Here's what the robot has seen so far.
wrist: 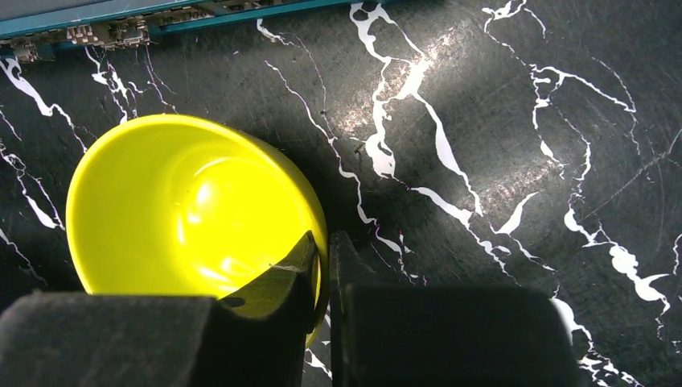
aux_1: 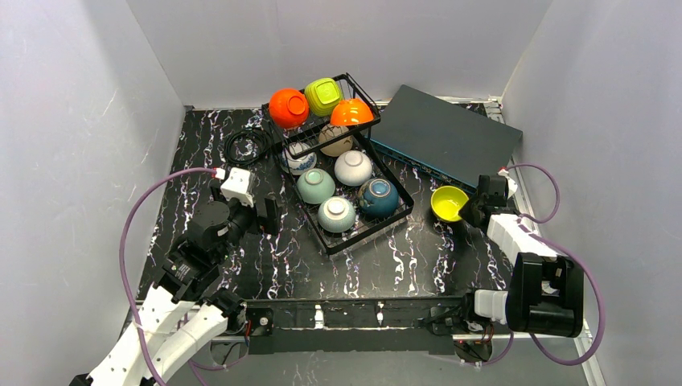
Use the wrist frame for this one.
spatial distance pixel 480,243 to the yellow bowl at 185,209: 14.5 centimetres
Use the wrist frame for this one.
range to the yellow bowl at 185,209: 17.7 centimetres
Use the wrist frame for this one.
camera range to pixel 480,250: 15.9 centimetres
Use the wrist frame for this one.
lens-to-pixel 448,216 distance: 15.9 centimetres
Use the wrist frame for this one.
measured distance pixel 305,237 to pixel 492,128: 8.9 centimetres
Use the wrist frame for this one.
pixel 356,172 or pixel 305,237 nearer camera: Pixel 305,237
